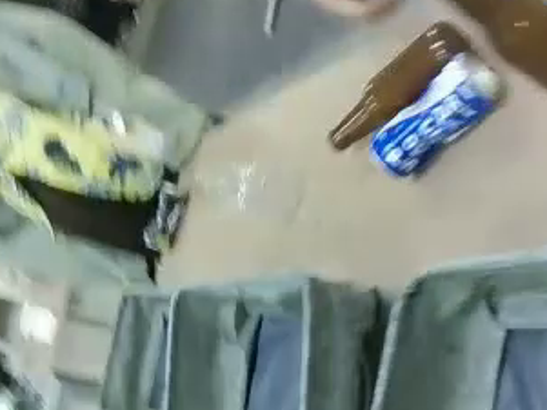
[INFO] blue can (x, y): (433,118)
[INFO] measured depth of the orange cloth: no orange cloth in view
